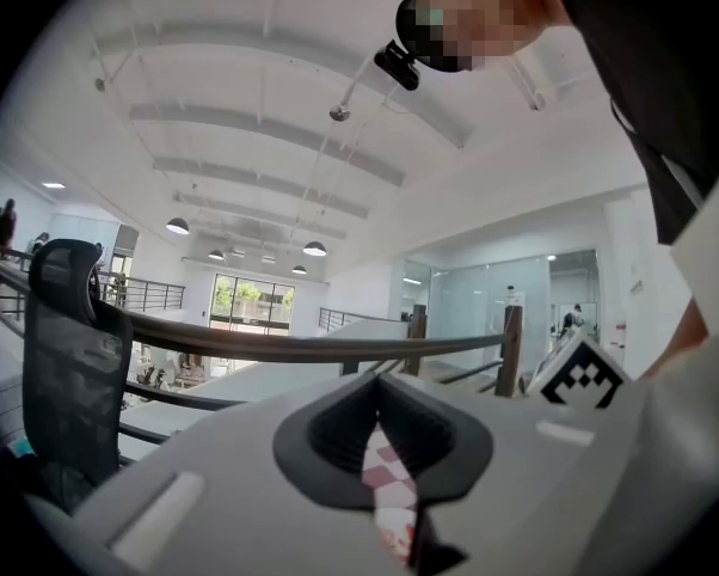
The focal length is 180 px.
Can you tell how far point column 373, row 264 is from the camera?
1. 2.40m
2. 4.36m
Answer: 2. 4.36m
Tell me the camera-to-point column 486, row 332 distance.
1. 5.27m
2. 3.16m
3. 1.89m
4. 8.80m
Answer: 2. 3.16m
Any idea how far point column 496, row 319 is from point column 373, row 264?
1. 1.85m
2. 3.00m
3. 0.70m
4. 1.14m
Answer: 2. 3.00m
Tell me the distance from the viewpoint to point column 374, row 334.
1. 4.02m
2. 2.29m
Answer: 2. 2.29m
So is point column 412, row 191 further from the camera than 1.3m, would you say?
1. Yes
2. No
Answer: 1. Yes
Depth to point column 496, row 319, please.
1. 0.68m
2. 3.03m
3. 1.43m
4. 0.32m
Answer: 2. 3.03m
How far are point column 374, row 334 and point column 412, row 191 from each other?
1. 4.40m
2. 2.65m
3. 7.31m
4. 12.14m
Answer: 2. 2.65m
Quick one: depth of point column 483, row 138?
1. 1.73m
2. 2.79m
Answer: 1. 1.73m
